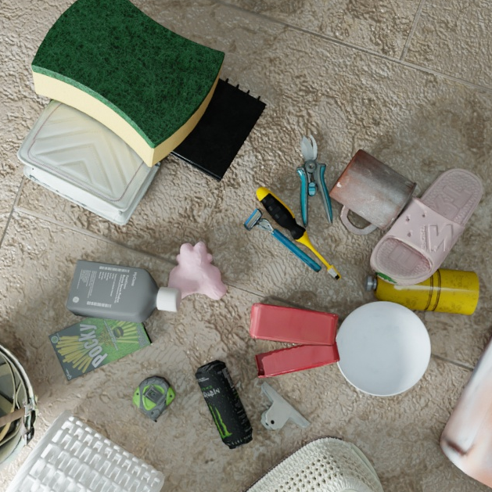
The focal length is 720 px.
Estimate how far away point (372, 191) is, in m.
1.085
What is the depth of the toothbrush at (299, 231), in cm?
116.0
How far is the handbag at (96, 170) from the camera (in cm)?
114.7
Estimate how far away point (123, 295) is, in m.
1.113
